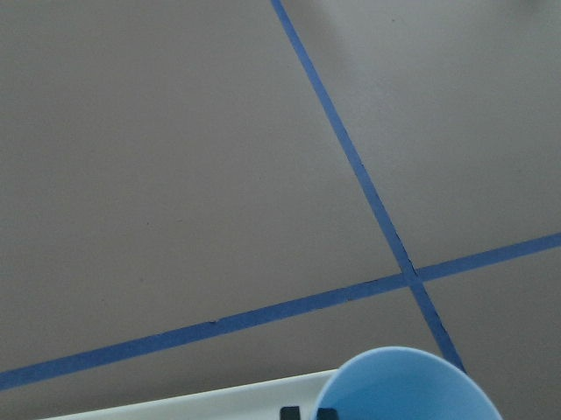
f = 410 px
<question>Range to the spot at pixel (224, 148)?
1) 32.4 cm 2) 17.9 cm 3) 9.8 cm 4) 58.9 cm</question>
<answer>1</answer>
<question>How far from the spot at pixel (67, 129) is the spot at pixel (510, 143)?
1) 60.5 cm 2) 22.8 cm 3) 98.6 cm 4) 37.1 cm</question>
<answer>4</answer>
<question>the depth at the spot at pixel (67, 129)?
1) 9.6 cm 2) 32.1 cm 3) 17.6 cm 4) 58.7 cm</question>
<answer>2</answer>
